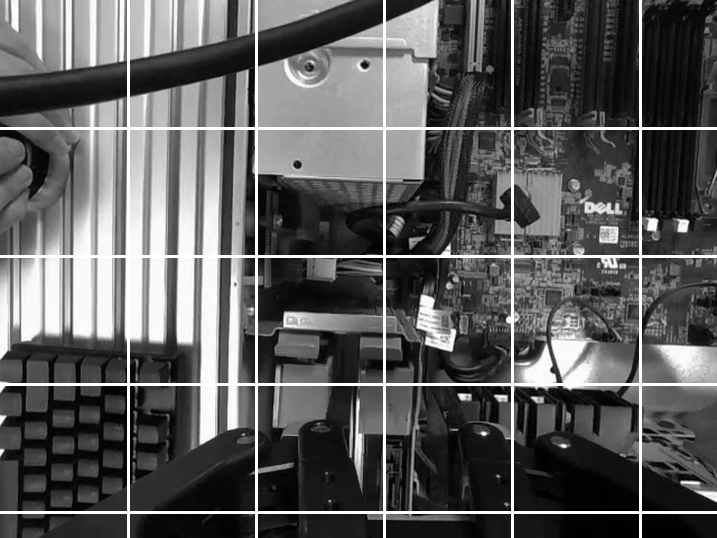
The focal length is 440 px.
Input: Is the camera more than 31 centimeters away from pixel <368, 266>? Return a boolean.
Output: false
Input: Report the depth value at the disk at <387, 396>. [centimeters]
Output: 17.4 centimeters
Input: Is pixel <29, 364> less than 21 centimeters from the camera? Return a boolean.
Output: false
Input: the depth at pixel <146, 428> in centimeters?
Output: 30.3 centimeters
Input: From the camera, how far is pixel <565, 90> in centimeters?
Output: 30.1 centimeters
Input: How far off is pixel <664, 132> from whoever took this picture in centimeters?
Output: 30.1 centimeters
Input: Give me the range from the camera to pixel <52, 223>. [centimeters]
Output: 33.5 centimeters
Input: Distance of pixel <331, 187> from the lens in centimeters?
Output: 18.3 centimeters
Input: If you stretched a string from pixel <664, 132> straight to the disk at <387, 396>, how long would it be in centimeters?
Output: 27.8 centimeters
